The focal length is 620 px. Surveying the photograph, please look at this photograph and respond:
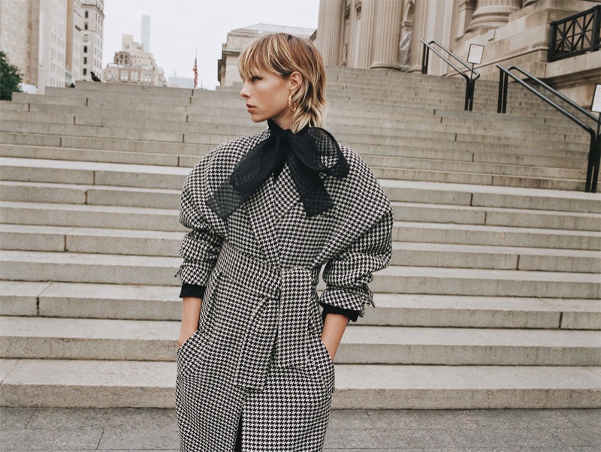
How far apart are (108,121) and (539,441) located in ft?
23.0

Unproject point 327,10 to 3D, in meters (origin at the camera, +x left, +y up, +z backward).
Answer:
(-1.69, 13.70, -39.22)

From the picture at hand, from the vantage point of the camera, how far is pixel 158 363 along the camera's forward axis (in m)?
4.40

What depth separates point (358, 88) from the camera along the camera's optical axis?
14336 millimetres

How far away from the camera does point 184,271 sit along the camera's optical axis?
195cm

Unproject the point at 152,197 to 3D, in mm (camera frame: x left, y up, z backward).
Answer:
(1509, 287, -6289)

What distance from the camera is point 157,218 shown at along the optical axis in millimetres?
5914

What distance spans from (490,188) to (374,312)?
11.7 feet

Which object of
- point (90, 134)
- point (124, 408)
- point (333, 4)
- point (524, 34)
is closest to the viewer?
point (124, 408)

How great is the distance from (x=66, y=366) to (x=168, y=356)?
69cm

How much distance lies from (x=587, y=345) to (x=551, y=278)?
36.3 inches

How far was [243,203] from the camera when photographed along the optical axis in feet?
5.89

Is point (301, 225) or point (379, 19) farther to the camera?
point (379, 19)

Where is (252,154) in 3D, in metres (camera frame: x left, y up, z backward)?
(0.14, 0.21, -1.83)

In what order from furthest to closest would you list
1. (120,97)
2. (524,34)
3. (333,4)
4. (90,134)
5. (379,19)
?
(333,4) > (379,19) > (524,34) > (120,97) > (90,134)

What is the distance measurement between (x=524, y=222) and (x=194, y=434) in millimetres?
5660

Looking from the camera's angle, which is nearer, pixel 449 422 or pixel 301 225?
pixel 301 225

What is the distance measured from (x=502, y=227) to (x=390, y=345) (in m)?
2.71

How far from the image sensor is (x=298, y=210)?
1792 mm

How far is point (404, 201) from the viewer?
6.94m

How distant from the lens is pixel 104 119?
8711 mm

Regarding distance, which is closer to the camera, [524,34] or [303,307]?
[303,307]

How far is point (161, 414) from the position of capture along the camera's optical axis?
3.93m
